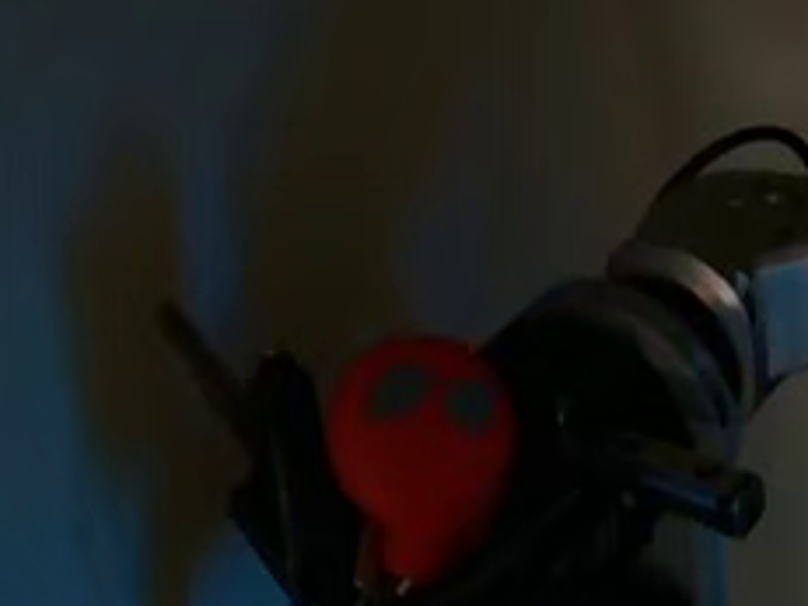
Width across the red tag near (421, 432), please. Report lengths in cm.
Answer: Approximately 3.8 centimeters.
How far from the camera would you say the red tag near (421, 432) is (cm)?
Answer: Approximately 27.4 centimeters.
